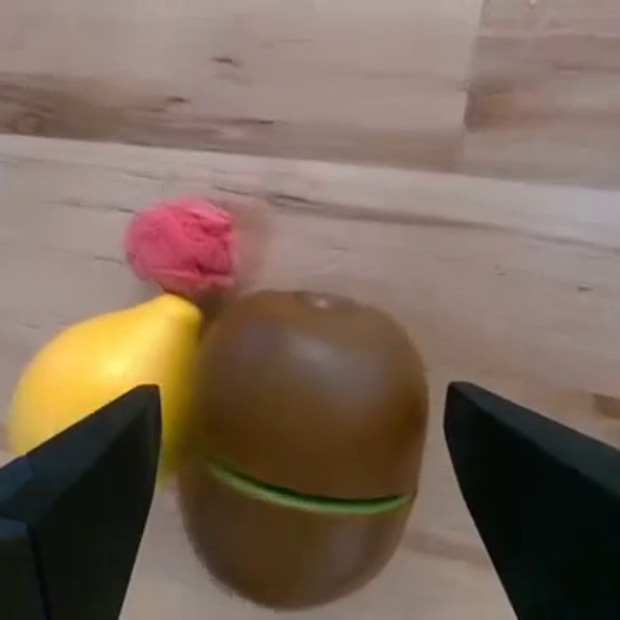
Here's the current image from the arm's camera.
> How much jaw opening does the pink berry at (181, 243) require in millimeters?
Approximately 26 millimeters
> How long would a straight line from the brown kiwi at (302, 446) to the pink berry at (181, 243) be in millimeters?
Approximately 54 millimeters
